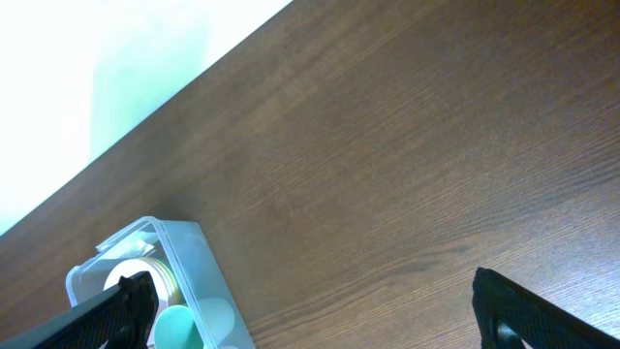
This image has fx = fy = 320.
how far is the container at (167, 240) off the gripper centerline, left or right?
1) right by 180 mm 2) left by 180 mm
Answer: 2
Approach-axis distance from fingertips to the container at (167, 240), please.
1) 482 mm 2) 133 mm 3) 253 mm 4) 917 mm
Answer: 3
